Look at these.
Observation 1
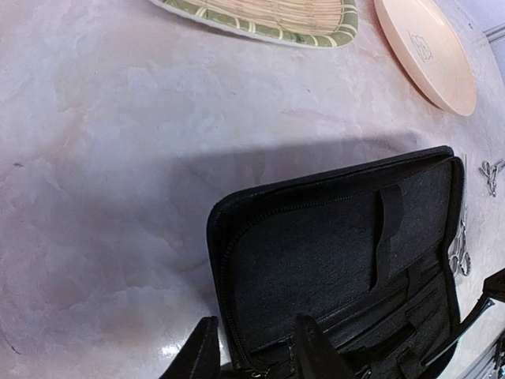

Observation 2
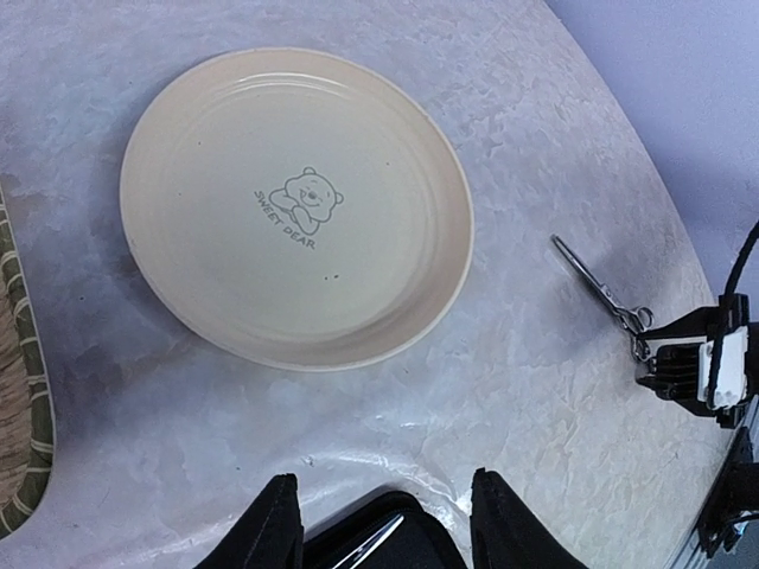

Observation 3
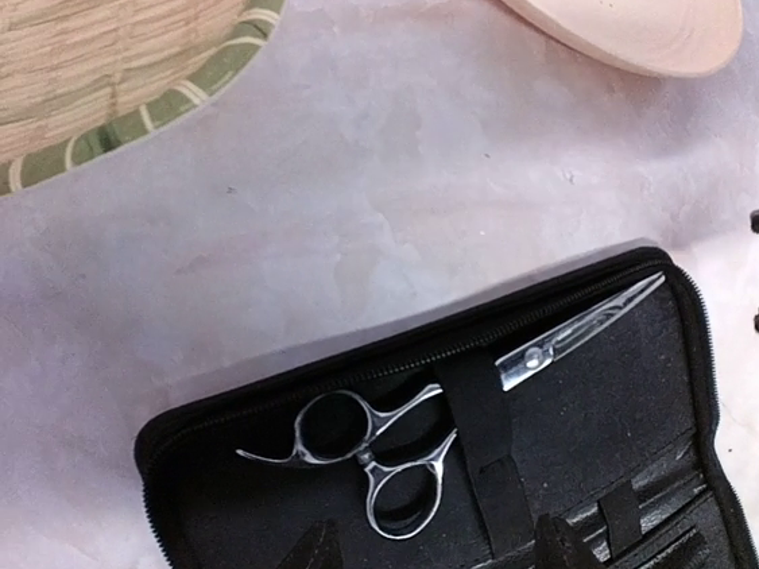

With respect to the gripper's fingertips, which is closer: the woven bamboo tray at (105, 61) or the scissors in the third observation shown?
The scissors

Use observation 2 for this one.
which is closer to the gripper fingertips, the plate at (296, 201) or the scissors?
The plate

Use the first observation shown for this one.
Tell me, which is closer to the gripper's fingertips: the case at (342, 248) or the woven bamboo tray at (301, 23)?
The case

